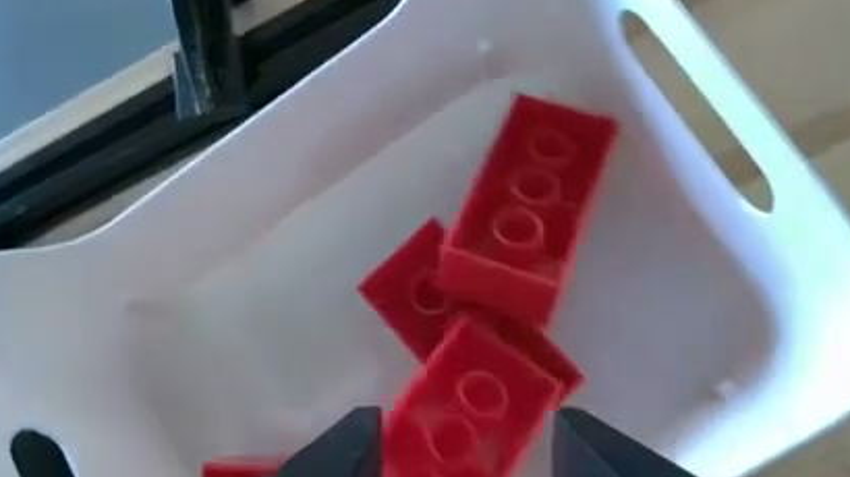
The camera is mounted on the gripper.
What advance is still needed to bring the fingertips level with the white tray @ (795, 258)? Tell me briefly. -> 4.6 cm along the approach axis.
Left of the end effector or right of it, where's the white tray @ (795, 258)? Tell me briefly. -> Right, I think.
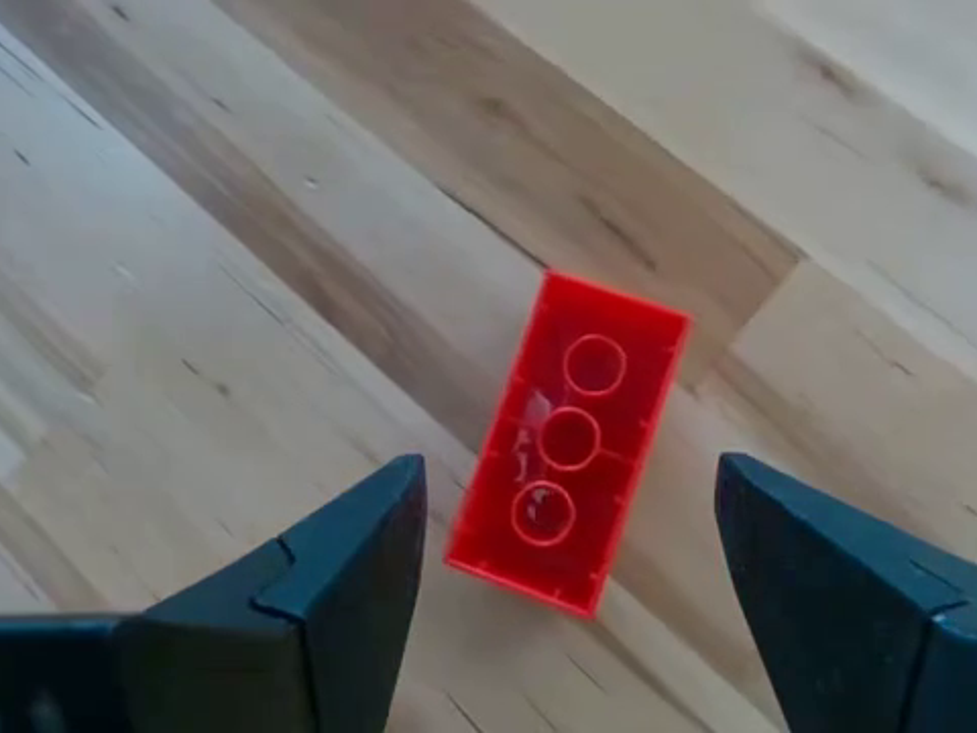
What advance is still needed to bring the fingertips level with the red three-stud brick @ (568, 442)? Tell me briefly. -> 2.5 cm along the approach axis.
